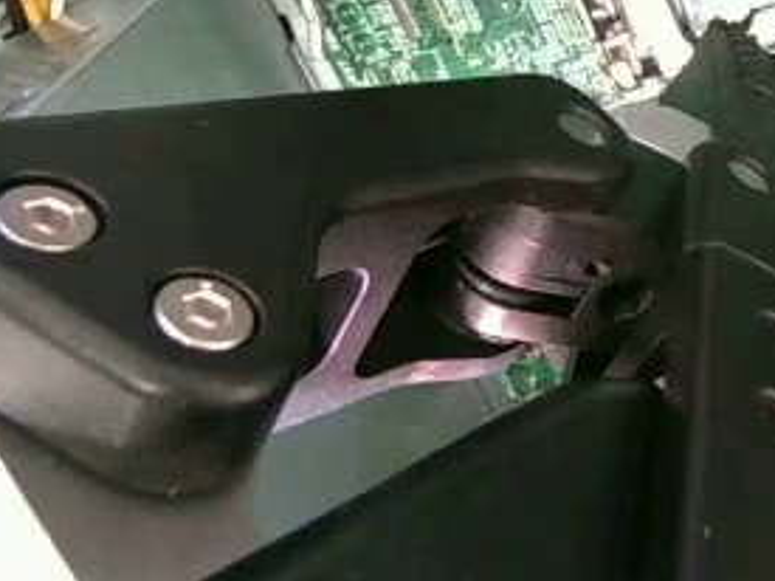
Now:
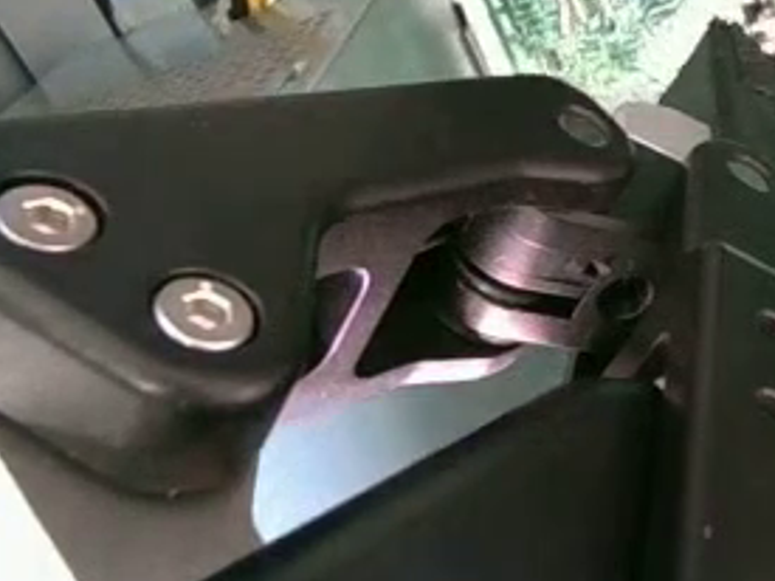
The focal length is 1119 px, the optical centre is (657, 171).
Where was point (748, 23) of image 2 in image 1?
[599, 39]
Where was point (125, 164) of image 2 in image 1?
on the gripper
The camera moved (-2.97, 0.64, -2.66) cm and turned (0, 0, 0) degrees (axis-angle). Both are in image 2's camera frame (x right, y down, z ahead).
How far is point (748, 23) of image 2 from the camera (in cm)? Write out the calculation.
Match in image 1: (599, 39)
Lens distortion: small
Corrected for the turn = (599, 39) rotated by (0, 0, 0) degrees = (599, 39)
Shift in x = 599 - 748 = -149 px
Pixels from centre = 599 - 657 = -58 px
Depth = (focal length · move right - pixels from centre · move ahead) / shift = (1119 · (-2.97) - (-58) · (-2.66)) / (-149) = (-3323.43 - 154.28) / (-149) = -3477.71 / (-149) = 23.3 cm
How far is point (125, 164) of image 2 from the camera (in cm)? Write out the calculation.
Match in image 1: it moves with the camera, so can't triangulate
Depth by eye ≈ 8.1 cm
